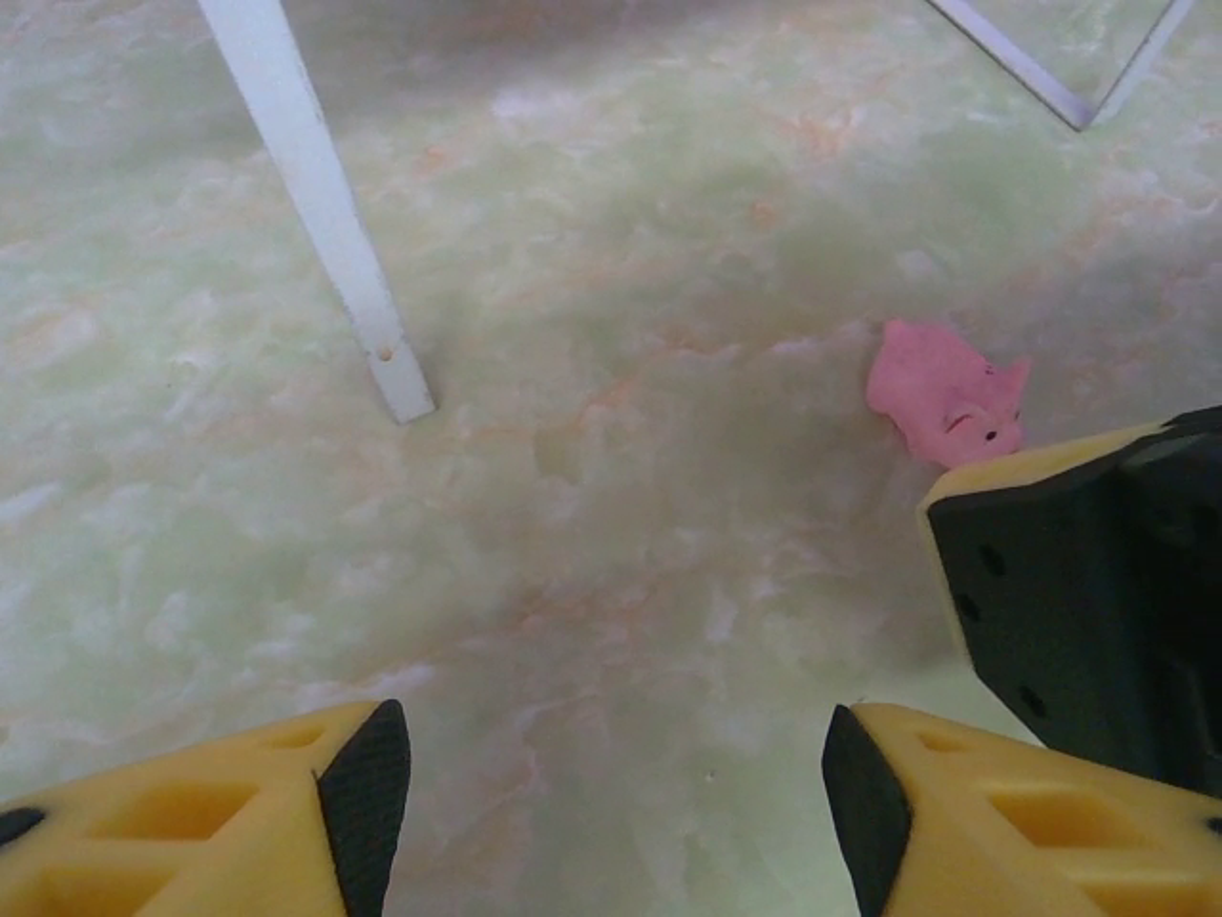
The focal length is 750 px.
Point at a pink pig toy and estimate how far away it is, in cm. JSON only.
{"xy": [948, 400], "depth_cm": 20.3}
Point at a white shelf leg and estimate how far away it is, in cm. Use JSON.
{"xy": [252, 29], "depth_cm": 11.9}
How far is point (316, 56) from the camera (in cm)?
30.3
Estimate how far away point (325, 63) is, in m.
0.301
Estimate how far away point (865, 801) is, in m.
0.082
